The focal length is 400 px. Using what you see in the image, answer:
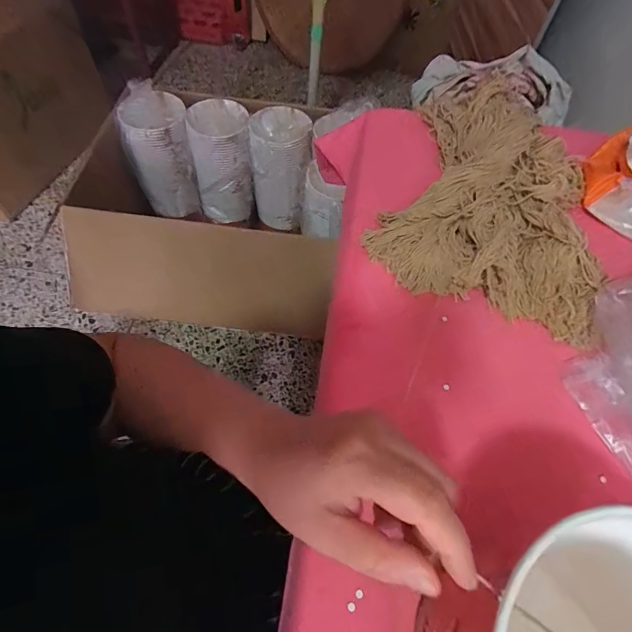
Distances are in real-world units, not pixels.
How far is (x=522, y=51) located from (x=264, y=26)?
1601mm

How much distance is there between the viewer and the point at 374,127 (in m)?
0.59

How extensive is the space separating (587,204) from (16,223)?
165.1cm

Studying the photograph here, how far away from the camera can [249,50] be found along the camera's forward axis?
2.12 m

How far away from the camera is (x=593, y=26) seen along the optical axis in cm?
112.3

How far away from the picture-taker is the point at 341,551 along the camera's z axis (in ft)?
0.63

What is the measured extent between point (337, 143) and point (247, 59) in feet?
6.22

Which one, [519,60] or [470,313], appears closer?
[470,313]

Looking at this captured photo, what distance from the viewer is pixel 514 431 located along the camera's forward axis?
1.160ft

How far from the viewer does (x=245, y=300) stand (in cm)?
78.8

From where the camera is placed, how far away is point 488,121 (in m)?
0.50

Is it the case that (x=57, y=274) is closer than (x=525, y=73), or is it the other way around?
(x=525, y=73)

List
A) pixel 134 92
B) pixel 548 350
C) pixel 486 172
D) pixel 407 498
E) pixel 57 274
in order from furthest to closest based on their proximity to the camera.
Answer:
pixel 57 274 > pixel 134 92 > pixel 486 172 > pixel 548 350 > pixel 407 498

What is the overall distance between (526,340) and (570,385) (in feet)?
0.18

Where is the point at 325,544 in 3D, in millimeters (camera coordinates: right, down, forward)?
(5, 112, 196)

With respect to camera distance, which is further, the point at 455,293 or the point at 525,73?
the point at 525,73

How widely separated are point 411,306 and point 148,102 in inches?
36.28

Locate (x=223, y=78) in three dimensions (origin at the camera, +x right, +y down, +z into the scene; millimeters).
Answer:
(-497, -1279, 2158)

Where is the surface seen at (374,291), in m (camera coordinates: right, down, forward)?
(0.062, -0.026, 0.422)

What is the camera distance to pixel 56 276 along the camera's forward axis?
132.0 centimetres

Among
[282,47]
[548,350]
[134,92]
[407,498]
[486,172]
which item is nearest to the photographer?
[407,498]

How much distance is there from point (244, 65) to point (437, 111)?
6.466 ft

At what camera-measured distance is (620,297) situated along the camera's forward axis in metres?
0.39
